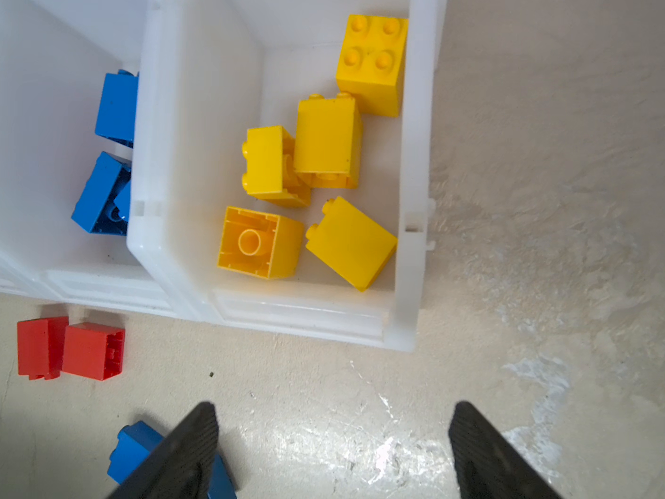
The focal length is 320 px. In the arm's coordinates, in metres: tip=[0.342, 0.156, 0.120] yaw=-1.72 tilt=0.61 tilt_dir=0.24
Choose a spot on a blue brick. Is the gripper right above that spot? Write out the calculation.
Blue brick: at (96, 215)
Where the gripper would land: (375, 347)
Error right in the image ≈ -0.175 m
Error up in the image ≈ 0.078 m
Image right, in the arm's axes = (cos(yaw), sin(yaw)) = (cos(-1.72), sin(-1.72)) = (-0.149, -0.989)
Image up, in the arm's axes = (-sin(yaw), cos(yaw)) = (0.989, -0.149)
Move = error right · image right + error up · image up = -0.175 · (-0.149, -0.989) + 0.078 · (0.989, -0.149) = (0.103, 0.161) m
New position = tip + move = (0.342, 0.156) + (0.103, 0.161) = (0.445, 0.317) m
Distance to move = √(0.103² + 0.161²) = 0.191 m
Lined up (within 0.02 m)? 0.191 ≥ 0.02, so no
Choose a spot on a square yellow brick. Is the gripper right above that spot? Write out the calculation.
Square yellow brick: at (372, 56)
Where the gripper would land: (375, 347)
Error right in the image ≈ 0.008 m
Error up in the image ≈ 0.144 m
Image right, in the arm's axes = (cos(yaw), sin(yaw)) = (cos(-1.72), sin(-1.72)) = (-0.149, -0.989)
Image up, in the arm's axes = (-sin(yaw), cos(yaw)) = (0.989, -0.149)
Move = error right · image right + error up · image up = 0.008 · (-0.149, -0.989) + 0.144 · (0.989, -0.149) = (0.141, -0.029) m
New position = tip + move = (0.342, 0.156) + (0.141, -0.029) = (0.483, 0.127) m
Distance to move = √(0.141² + (-0.029)²) = 0.144 m
Lined up (within 0.02 m)? 0.144 ≥ 0.02, so no
